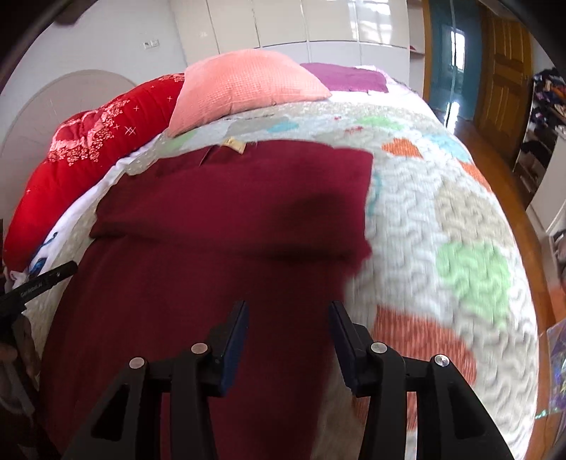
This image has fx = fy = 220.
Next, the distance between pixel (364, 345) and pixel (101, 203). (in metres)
0.371 m.
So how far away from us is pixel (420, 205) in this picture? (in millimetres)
190 mm.
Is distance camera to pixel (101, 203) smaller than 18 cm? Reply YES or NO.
NO.
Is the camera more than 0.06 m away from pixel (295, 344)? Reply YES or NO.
YES.
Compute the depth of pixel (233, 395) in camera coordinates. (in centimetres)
11.1 cm.
